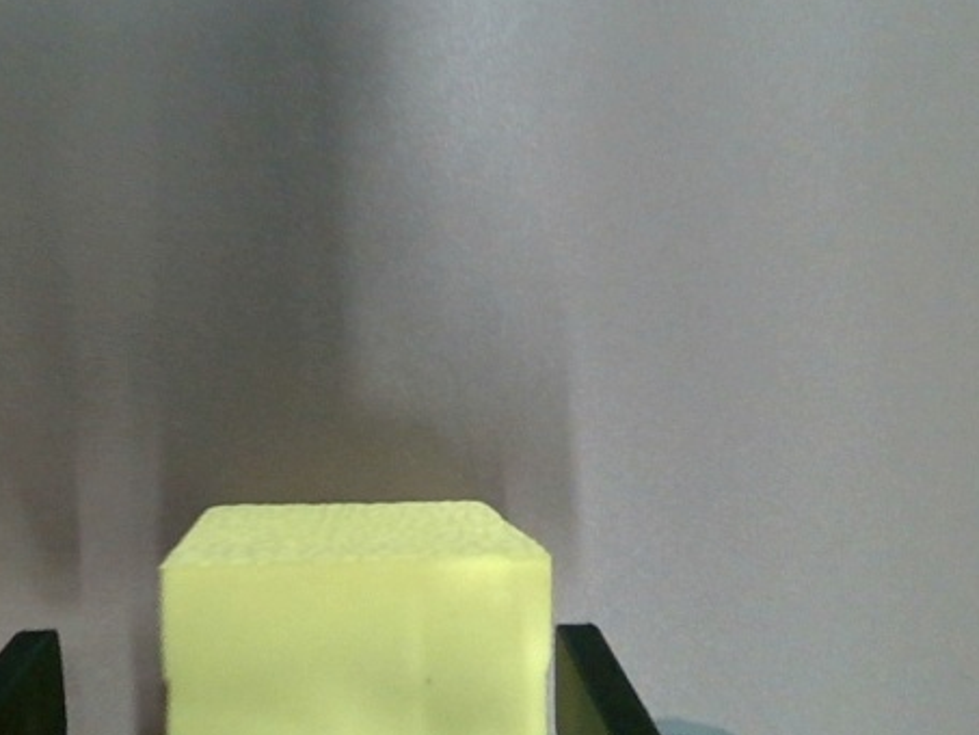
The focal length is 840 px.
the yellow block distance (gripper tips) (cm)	4
